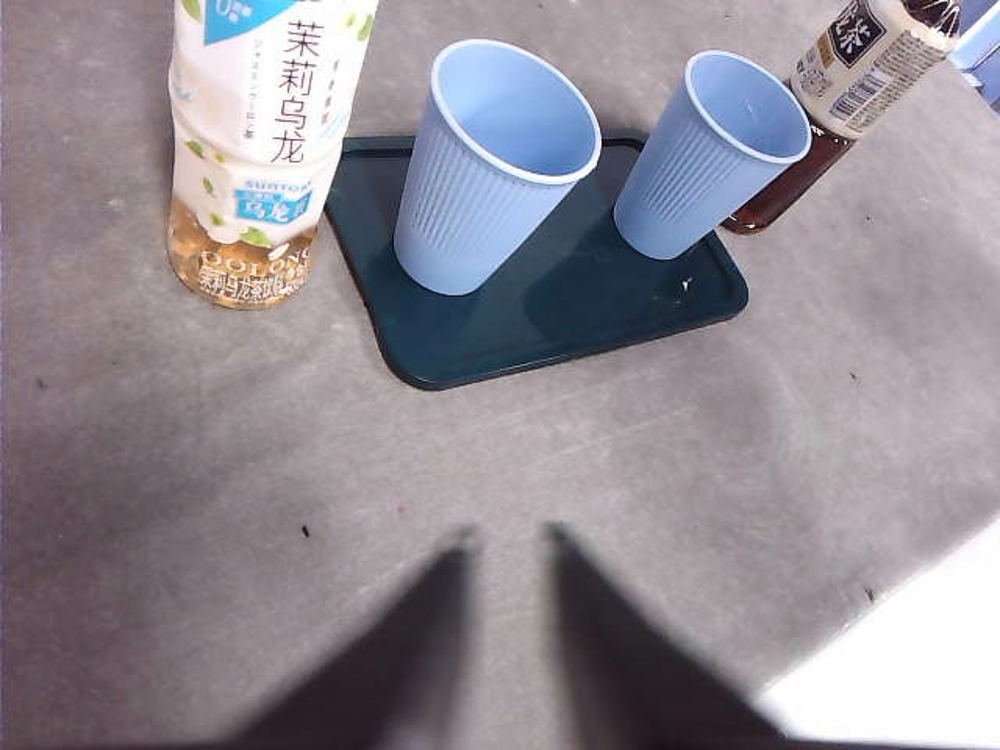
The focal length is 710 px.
Please, the length of the cups?
A: 406 millimetres B: 182 millimetres C: 122 millimetres D: 272 millimetres
C
Grasp planning: width of the cups?
A: 75 millimetres B: 17 millimetres C: 36 millimetres D: 157 millimetres
A
Which is the more distant of the cups and the oolong bottle?
A: the oolong bottle B: the cups
B
